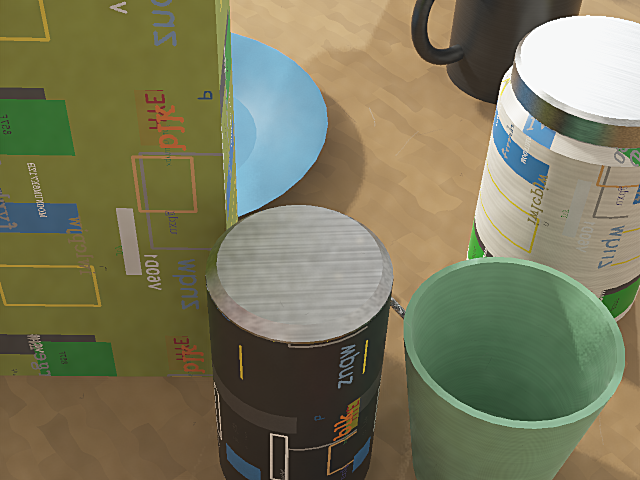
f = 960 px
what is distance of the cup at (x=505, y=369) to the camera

16.5 inches

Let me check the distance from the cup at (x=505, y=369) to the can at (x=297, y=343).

5.4 inches

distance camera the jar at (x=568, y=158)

15.6 inches

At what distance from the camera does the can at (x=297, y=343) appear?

12.5 inches

